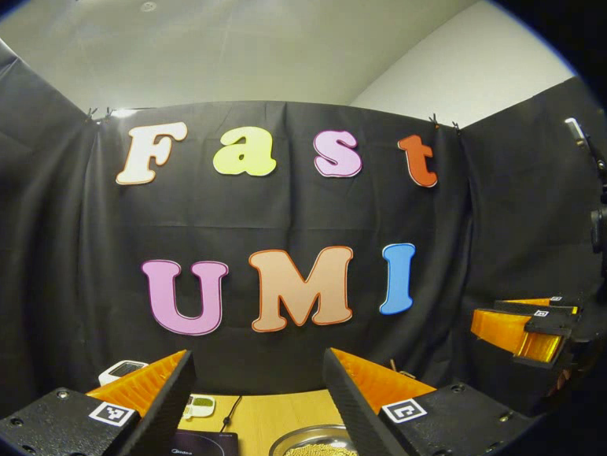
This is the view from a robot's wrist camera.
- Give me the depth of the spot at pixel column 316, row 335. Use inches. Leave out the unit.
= 31.0
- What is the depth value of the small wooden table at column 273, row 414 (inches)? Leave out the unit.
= 23.8
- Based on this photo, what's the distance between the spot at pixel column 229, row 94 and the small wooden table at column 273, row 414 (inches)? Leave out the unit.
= 66.6
